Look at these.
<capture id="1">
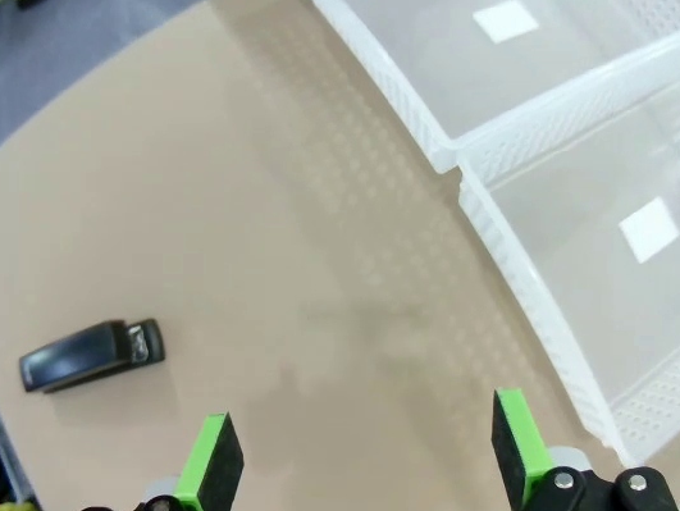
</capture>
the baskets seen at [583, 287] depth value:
30.2 cm.
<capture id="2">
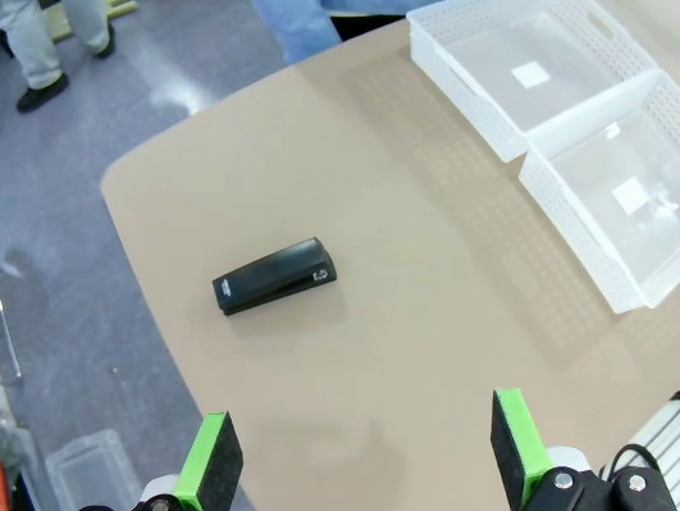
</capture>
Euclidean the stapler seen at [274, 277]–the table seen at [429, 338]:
16.3 cm.
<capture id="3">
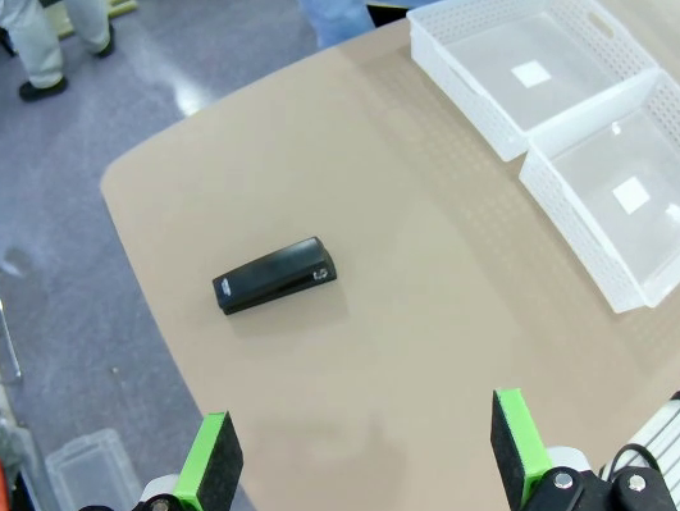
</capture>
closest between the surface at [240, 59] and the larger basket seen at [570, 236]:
The larger basket seen at [570, 236].
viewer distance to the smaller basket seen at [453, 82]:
51.1 cm.
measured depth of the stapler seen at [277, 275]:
42.8 cm.
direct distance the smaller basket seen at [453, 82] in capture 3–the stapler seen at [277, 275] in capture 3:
30.5 cm.
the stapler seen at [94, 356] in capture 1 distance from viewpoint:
27.3 cm.
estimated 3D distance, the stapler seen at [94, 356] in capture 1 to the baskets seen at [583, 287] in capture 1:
34.2 cm.
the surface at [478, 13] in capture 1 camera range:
34.8 cm.
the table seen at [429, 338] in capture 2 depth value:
44.8 cm.
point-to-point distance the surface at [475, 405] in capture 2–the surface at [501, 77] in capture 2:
41.5 cm.
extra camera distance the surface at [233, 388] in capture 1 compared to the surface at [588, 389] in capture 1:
8.8 cm.
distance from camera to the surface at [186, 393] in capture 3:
130.8 cm.
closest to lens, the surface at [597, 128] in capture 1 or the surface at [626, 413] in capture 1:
The surface at [626, 413] in capture 1.
